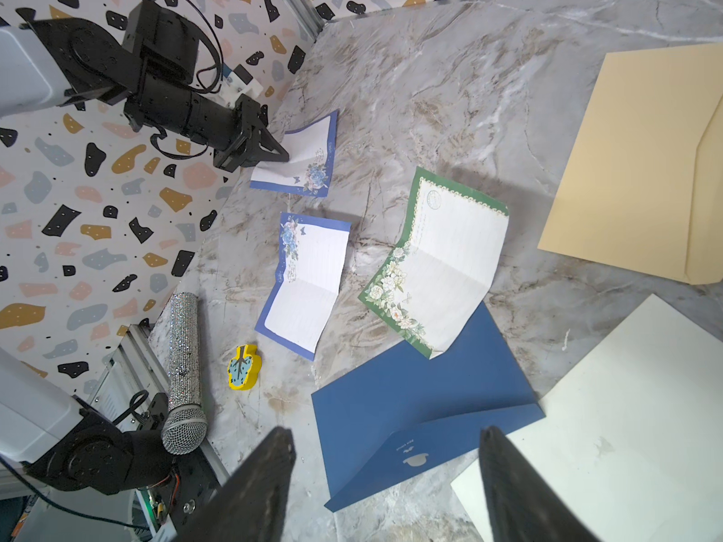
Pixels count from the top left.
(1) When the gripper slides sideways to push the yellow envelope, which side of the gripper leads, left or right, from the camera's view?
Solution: right
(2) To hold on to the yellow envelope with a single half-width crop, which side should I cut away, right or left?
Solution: left
